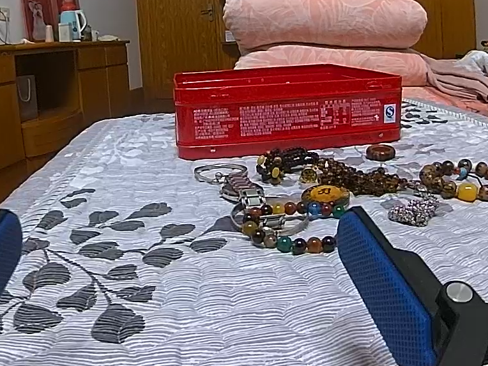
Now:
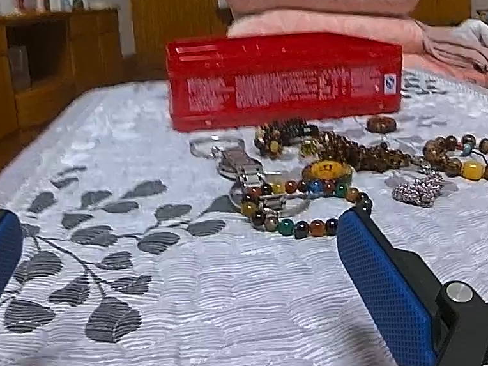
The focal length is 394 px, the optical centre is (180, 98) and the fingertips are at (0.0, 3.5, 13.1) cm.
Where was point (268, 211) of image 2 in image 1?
[268, 230]
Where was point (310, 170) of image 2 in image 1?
[309, 193]
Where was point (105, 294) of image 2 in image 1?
[111, 301]
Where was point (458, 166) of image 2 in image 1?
[454, 188]
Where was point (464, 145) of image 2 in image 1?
[460, 170]
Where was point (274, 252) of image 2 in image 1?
[272, 267]
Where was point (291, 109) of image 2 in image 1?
[293, 138]
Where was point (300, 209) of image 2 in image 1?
[298, 229]
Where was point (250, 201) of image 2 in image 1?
[250, 220]
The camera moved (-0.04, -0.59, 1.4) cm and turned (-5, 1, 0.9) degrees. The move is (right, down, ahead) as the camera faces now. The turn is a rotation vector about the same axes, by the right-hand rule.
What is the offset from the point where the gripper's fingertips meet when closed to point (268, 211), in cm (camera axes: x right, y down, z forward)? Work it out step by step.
Match in image 1: (268, 230)
Lens distortion: too large to triangulate
Depth ≈ 20.3 cm
Right of the camera ≈ 4.8 cm
Down from the camera ≈ 6.1 cm
From the fingertips = (right, down, depth) - fingertips = (4.8, 6.1, 20.3) - (0.0, 3.5, 13.1) = (4.8, 2.6, 7.2) cm
Is that point where the fingertips would close? no
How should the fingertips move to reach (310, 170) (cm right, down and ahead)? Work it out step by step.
Match in image 1: (309, 193)
Lens distortion: too large to triangulate
Depth ≈ 24.1 cm
Right of the camera ≈ 8.4 cm
Down from the camera ≈ 4.6 cm
From the fingertips = (right, down, depth) - fingertips = (8.4, 4.6, 24.1) - (0.0, 3.5, 13.1) = (8.4, 1.1, 11.0) cm
Is that point where the fingertips would close? no
